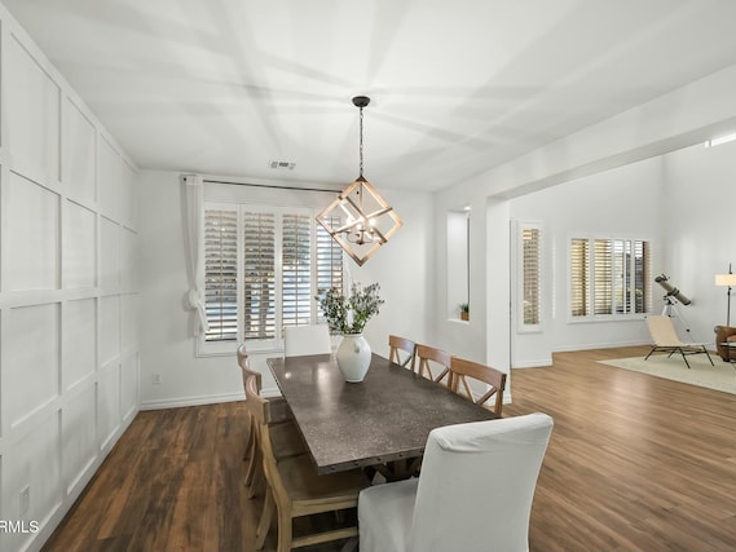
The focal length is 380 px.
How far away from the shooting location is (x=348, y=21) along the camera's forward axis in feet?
6.12

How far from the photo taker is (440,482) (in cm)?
130

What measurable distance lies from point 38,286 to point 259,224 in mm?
2801

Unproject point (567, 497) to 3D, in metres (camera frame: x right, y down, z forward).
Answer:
(1.30, 1.44, 2.52)

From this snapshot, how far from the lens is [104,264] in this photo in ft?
10.2

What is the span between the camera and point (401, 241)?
17.8ft

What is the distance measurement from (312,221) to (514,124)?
8.80 ft

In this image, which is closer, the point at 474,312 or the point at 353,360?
the point at 353,360

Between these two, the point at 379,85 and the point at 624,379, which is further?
the point at 624,379

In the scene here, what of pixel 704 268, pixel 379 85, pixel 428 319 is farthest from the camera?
pixel 704 268

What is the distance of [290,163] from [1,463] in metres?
3.30

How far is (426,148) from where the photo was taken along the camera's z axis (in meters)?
3.69

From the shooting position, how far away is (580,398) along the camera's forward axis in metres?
4.64

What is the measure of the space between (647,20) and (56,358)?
3.65 m

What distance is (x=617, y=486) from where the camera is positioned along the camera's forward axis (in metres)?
2.66

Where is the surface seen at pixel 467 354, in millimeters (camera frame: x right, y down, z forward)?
(1249, 992, 4834)

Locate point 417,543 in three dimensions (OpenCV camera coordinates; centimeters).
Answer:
(18, 97, 138)

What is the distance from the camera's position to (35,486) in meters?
1.96

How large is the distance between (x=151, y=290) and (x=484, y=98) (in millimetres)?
3896

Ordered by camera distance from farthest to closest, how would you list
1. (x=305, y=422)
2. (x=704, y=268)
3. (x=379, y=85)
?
(x=704, y=268) > (x=379, y=85) > (x=305, y=422)

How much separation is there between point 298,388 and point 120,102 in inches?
93.4

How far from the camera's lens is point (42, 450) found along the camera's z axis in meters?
2.04

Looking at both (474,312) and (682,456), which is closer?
(682,456)
